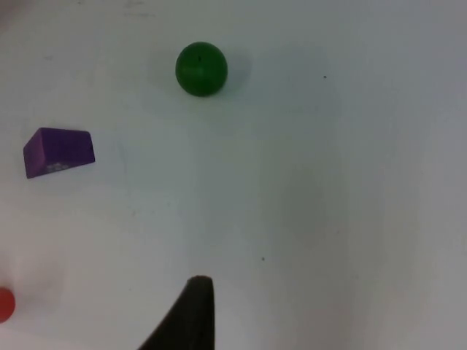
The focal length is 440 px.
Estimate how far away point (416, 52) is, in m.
0.393
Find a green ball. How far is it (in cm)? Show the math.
Pixel: (201, 69)
Endpoints: (201, 41), (201, 96)
Size in the image = 96 − 41 = 55 px
Real size ≈ 4.3 cm
Depth = focal length × real size / size in the image = 440 × 4.3 / 55 = 34.4 cm
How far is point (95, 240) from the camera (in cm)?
36.4
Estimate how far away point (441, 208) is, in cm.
35.7
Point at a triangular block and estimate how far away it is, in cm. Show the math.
Pixel: (59, 151)
Endpoints: (23, 156), (91, 139)
Size in the image = √((91 − 23)² + (156 − 139)²) = 70 px
Real size ≈ 5.8 cm
Depth = focal length × real size / size in the image = 440 × 5.8 / 70 = 36.5 cm
